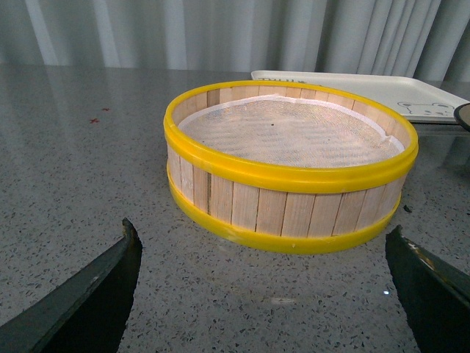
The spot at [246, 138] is 2.9cm above the work surface.
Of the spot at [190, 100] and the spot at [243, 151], the spot at [190, 100] is higher.
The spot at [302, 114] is 3.5cm above the work surface.
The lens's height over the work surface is 14.9cm.
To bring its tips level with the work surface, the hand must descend 7.8cm.
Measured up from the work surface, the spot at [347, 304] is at 0.0cm.
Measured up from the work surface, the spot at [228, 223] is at 1.6cm.
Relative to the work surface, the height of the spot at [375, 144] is 3.3cm.
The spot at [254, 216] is 2.9cm above the work surface.
